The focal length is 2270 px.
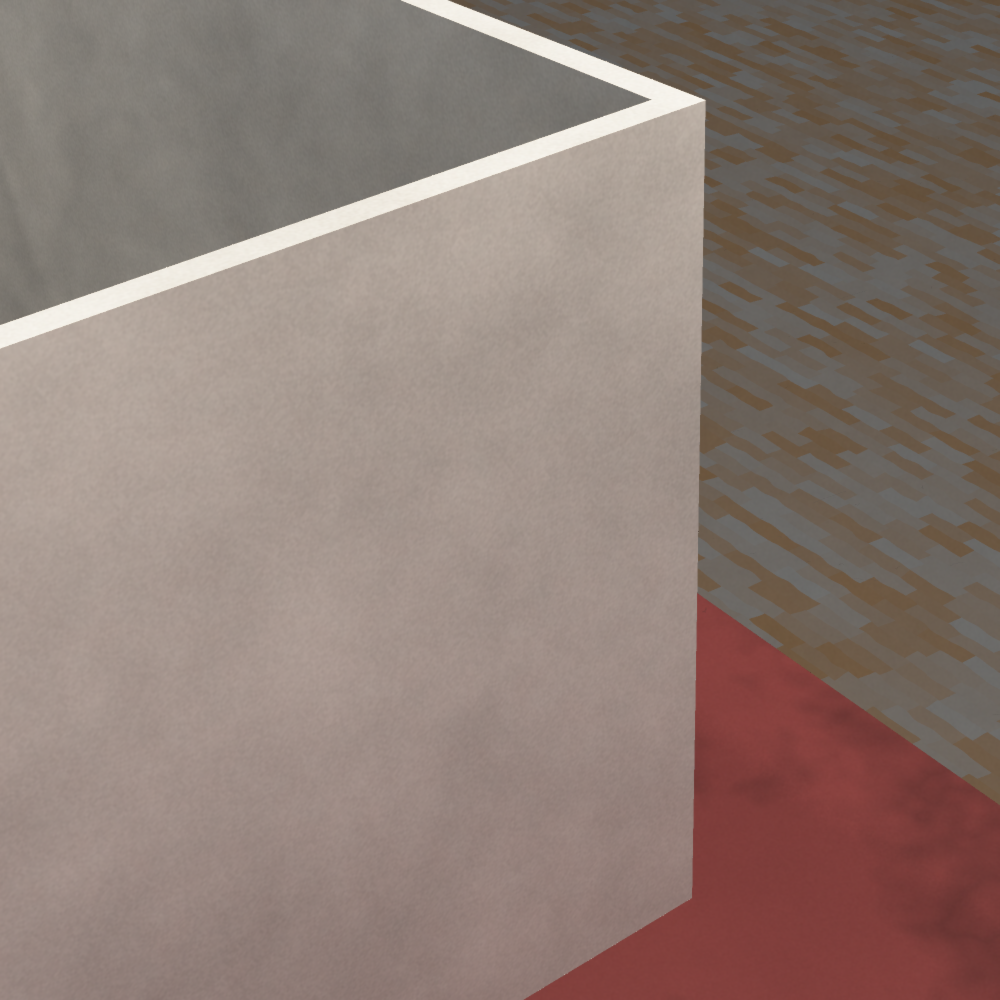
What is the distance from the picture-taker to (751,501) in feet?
7.699

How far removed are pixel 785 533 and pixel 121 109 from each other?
1818 mm

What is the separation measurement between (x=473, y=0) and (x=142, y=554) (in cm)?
347.9

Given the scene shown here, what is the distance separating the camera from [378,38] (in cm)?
42.5

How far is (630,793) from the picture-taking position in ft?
1.409

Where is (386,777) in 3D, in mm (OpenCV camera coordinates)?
(-19, 47, 383)

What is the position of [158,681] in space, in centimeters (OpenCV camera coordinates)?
(-5.1, 2.7, 34.2)

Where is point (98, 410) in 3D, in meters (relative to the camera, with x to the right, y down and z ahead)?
(-0.056, -0.012, 0.315)

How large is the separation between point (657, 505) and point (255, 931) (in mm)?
101

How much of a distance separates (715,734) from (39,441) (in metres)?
0.230

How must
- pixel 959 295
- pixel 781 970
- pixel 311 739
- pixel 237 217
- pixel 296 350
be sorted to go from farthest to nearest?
pixel 959 295
pixel 237 217
pixel 781 970
pixel 311 739
pixel 296 350

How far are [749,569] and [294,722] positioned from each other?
74.58 inches

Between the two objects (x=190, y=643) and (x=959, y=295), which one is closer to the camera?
(x=190, y=643)

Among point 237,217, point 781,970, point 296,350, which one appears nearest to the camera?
point 296,350

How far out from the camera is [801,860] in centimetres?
46.5

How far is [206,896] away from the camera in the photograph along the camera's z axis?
0.367 metres

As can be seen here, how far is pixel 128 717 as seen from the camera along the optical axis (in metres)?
0.341

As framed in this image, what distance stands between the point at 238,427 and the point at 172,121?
18.6 centimetres

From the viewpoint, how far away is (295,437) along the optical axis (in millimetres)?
340

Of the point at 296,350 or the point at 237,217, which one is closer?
the point at 296,350

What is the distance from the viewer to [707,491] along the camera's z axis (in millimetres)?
2366

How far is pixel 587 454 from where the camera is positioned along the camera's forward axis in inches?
15.11

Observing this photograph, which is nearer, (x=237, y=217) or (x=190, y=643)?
(x=190, y=643)
